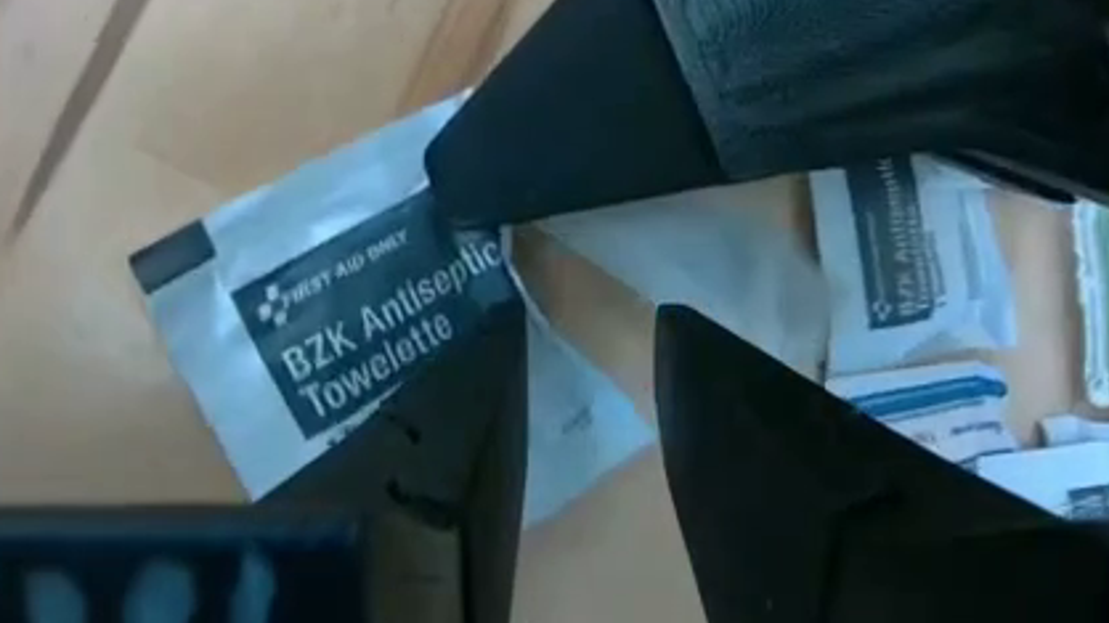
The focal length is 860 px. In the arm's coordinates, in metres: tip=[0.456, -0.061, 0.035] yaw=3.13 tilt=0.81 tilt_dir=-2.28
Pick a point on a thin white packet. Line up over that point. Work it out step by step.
Thin white packet: at (680, 245)
Spot straight below the gripper: (501, 345)
Offset right in the picture ≈ 0.036 m
Offset up in the picture ≈ 0.018 m
Picture right, in the arm's axes = (cos(yaw), sin(yaw)) = (cos(3.13), sin(3.13)) = (-1.000, 0.012)
Picture up, in the arm's axes = (-sin(yaw), cos(yaw)) = (-0.012, -1.000)
Move = offset right · picture right + offset up · picture up = 0.036 · (-1.000, 0.012) + 0.018 · (-0.012, -1.000) = (-0.036, -0.018) m
Target = tip + move = (0.456, -0.061) + (-0.036, -0.018) = (0.420, -0.079) m
Distance to move = √((-0.036)² + (-0.018)²) = 0.040 m
Already lined up (within 0.02 m)? 0.040 ≥ 0.02, so no
